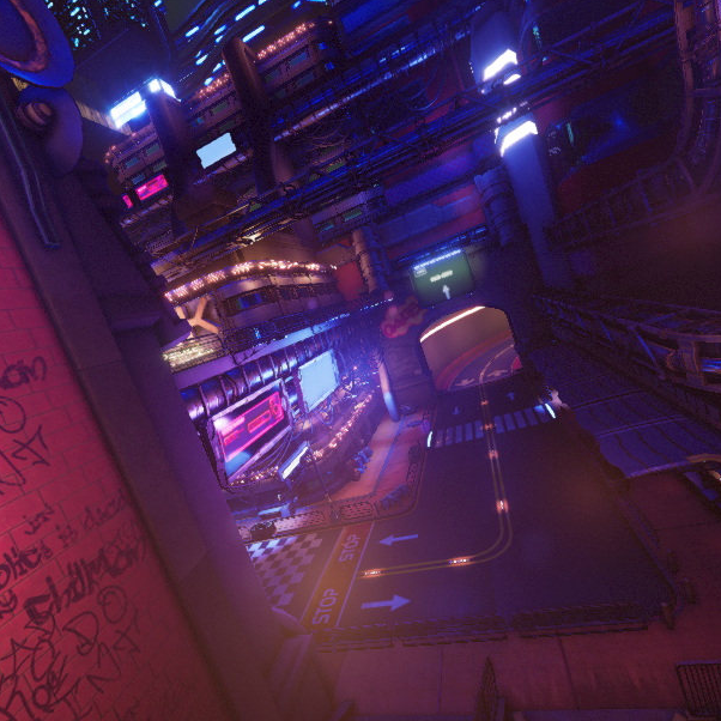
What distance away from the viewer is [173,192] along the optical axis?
6217 centimetres

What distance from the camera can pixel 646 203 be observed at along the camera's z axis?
66.2ft

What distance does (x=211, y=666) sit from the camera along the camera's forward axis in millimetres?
10815

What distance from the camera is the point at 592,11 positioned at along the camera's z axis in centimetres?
3322

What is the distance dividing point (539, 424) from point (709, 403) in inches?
793

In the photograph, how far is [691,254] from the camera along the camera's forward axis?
1403 inches

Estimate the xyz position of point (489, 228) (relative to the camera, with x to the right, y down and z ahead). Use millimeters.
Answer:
(16091, -16555, 47673)

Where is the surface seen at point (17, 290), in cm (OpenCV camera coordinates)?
(-818, -168, 913)

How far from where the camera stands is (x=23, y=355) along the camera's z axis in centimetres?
885

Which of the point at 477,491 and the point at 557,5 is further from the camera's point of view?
the point at 557,5

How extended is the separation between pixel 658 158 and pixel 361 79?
3742cm

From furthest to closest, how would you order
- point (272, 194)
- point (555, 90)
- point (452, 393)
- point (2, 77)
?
1. point (452, 393)
2. point (272, 194)
3. point (555, 90)
4. point (2, 77)

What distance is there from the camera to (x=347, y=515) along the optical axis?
31.4 m

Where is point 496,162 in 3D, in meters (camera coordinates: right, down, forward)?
(18.06, -26.35, 50.60)

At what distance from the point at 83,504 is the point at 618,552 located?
22966 mm

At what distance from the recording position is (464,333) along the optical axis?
75692 millimetres

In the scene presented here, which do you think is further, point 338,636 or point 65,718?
point 338,636

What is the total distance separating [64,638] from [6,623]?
122cm

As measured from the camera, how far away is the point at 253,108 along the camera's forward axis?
5464 centimetres

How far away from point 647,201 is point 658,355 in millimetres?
9206

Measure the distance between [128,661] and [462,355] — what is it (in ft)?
228

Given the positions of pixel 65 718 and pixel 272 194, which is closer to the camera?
pixel 65 718

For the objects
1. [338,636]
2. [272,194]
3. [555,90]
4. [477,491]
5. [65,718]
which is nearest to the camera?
[65,718]
